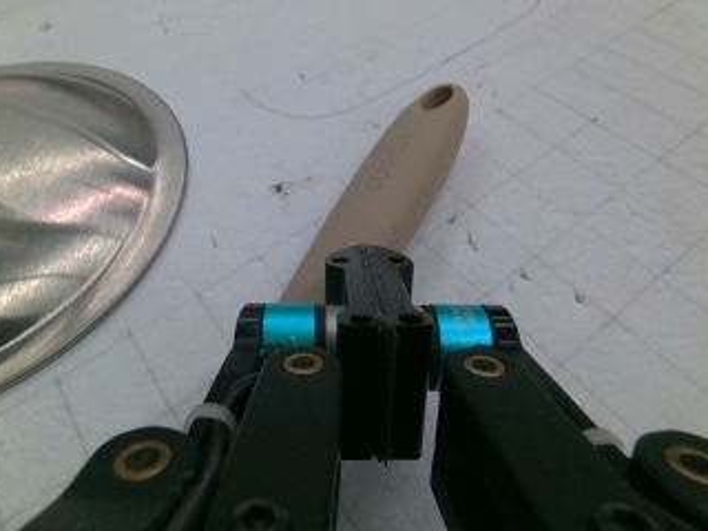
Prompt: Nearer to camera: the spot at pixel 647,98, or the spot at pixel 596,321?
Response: the spot at pixel 596,321

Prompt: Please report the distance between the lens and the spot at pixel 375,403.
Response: 7.4 cm

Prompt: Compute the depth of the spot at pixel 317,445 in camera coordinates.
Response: 5.2 cm

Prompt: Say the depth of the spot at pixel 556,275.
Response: 13.1 cm

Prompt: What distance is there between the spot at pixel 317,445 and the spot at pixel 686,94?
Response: 18.7 cm

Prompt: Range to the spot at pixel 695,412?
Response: 11.0 cm

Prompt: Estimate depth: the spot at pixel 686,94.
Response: 17.4 cm

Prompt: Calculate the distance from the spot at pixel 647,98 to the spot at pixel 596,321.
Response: 9.6 cm

